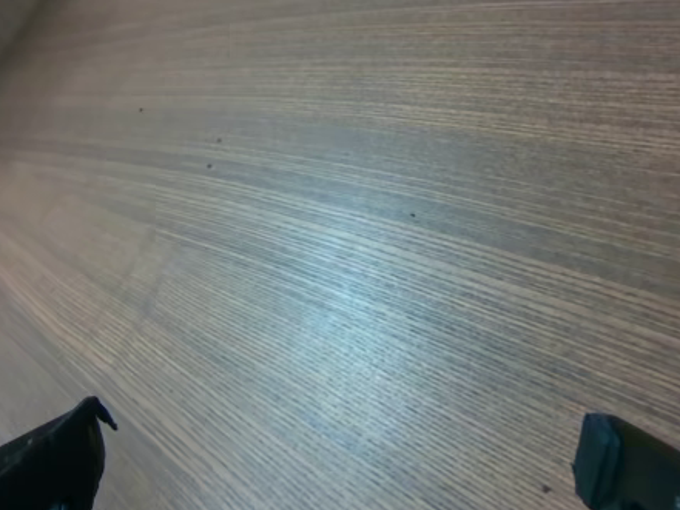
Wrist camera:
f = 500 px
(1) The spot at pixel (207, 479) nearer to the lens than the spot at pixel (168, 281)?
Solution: yes
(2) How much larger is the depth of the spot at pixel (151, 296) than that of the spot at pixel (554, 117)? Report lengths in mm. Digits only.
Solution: 95
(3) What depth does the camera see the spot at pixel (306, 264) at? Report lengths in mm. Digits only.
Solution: 260
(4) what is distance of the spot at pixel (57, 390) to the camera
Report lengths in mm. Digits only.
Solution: 326
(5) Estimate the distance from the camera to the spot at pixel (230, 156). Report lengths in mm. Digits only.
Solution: 336
